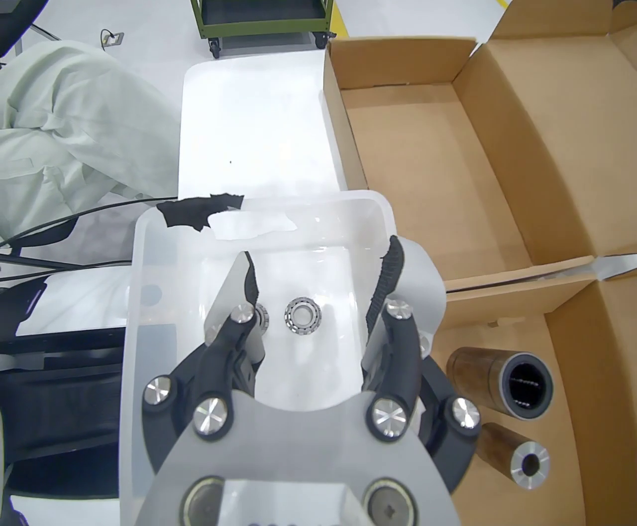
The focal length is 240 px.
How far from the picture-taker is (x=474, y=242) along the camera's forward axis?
0.902 feet

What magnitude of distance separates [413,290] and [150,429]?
0.314ft

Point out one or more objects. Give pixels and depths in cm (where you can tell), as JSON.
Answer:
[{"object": "dark metal sleeve", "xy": [500, 380], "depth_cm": 17.1}, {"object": "small silver roller bearing", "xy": [302, 314], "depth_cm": 24.8}, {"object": "smaller bushing", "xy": [515, 455], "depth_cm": 17.2}, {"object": "clear plastic bin", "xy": [150, 299]}]

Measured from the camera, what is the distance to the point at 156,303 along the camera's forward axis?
0.186m

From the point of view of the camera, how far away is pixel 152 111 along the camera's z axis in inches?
16.78

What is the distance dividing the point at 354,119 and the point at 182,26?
166.4 cm

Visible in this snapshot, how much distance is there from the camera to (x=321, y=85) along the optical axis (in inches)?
13.67

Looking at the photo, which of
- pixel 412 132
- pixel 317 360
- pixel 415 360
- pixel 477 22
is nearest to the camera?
pixel 415 360

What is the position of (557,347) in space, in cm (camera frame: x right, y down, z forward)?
(26.6, 10.1, 23.7)

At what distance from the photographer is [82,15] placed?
1.298m

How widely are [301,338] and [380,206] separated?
0.500 feet

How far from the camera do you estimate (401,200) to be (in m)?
0.289

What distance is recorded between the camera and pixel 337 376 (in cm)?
23.6

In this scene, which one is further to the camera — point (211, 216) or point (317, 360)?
point (317, 360)

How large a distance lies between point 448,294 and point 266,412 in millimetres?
181

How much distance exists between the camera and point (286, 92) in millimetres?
343

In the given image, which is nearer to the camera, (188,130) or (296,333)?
(296,333)

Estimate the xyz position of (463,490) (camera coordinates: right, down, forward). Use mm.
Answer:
(144, 224, 205)
